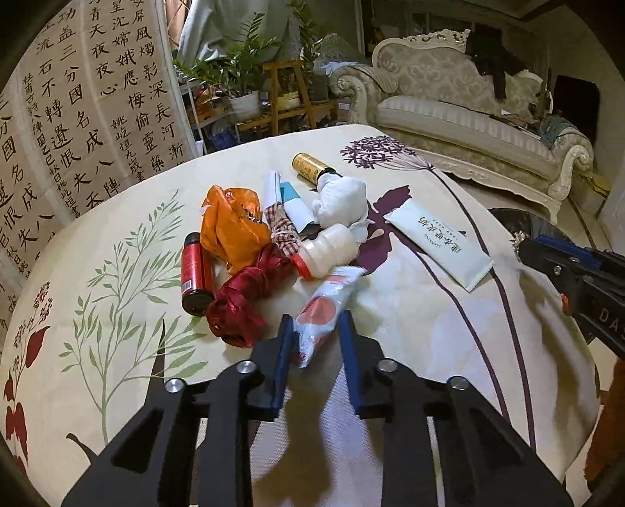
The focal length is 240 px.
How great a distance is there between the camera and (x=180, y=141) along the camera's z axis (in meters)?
0.802

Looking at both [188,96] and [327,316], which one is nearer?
[327,316]

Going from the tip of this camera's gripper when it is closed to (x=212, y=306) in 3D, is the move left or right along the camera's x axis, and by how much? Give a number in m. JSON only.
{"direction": "left", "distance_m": 0.055}

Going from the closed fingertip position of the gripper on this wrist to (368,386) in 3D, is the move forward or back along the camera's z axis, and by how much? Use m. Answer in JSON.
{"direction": "back", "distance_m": 0.059}

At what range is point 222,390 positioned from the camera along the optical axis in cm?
6.4

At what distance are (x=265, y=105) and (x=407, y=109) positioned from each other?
83.3 cm

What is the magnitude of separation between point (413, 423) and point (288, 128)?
1345 mm

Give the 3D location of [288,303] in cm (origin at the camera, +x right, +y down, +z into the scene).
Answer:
(-1.7, 2.6, 14.7)

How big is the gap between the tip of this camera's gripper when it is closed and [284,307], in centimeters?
2.5

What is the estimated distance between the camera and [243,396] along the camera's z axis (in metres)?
0.065

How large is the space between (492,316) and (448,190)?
0.147 metres

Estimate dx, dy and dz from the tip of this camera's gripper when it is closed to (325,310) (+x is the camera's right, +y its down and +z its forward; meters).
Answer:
(0.005, -0.010, -0.011)

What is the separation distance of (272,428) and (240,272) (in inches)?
3.43

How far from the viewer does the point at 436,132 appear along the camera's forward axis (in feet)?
3.770

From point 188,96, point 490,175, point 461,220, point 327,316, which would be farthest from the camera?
point 490,175

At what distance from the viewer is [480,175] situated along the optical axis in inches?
46.80

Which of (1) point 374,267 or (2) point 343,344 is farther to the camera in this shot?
(1) point 374,267

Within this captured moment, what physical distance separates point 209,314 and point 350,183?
128mm

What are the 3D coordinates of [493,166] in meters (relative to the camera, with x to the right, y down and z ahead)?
(1.107, -0.594, 1.100)

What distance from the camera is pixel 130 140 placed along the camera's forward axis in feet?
1.968

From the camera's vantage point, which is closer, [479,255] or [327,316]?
[327,316]

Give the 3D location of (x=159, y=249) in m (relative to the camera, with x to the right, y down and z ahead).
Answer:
(-0.153, -0.013, 0.198)

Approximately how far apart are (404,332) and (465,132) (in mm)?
1473

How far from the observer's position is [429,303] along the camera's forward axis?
5.33 inches

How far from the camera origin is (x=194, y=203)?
0.245 metres

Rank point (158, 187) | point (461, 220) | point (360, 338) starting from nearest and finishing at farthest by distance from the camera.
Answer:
point (360, 338), point (461, 220), point (158, 187)

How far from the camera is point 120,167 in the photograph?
0.610 meters
